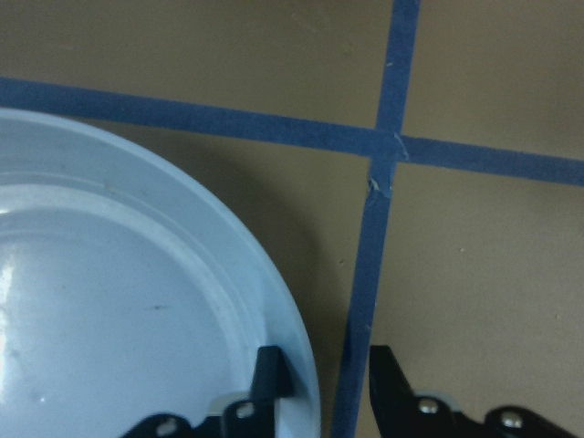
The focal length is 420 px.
[request] i need the depth for the spot at (443, 67)
(a) 15.6 centimetres
(b) 3.3 centimetres
(c) 34.0 centimetres
(d) 7.2 centimetres
[reply] a
[request] What's the depth of the spot at (484, 255) in this frame?
(a) 16.5 centimetres
(b) 30.1 centimetres
[reply] a
[request] please estimate depth for the spot at (306, 63)
(a) 8.7 centimetres
(b) 15.3 centimetres
(c) 4.9 centimetres
[reply] b
